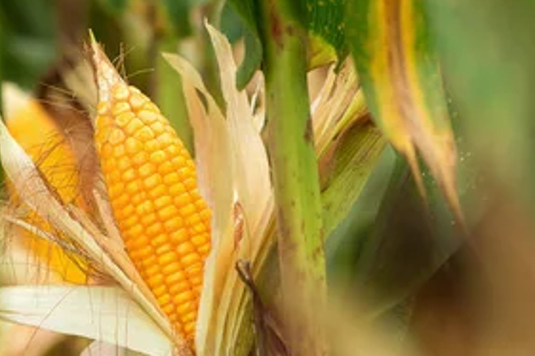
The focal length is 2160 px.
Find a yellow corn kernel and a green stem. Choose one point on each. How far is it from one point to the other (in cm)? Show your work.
Yellow corn kernel: pixel (153, 195), depth ≈ 105.7 cm
Green stem: pixel (297, 219), depth ≈ 96.6 cm
Difference across the image ≈ 6.6 cm
Depth difference = 105.7 − 96.6 = 9.1 cm
Distance = √(difference across the image² + depth difference²) = √(6.6² + 9.1²) = 11.2 cm
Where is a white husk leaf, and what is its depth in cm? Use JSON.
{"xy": [56, 311], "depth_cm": 107.5}
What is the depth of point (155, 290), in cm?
106.9
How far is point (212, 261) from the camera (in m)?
1.028
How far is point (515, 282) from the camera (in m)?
0.683
